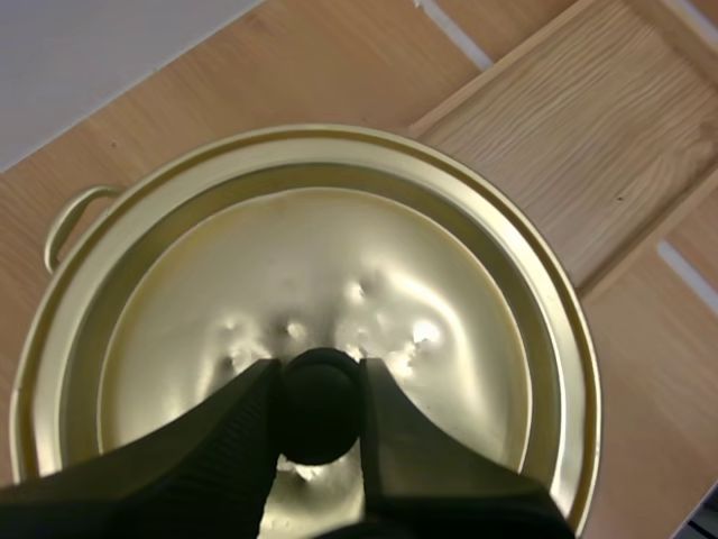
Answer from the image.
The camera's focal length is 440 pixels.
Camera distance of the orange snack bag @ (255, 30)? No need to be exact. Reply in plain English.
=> The camera can't see the orange snack bag from here.
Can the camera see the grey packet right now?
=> no
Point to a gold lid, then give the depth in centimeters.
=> (314, 292), 14 centimetres
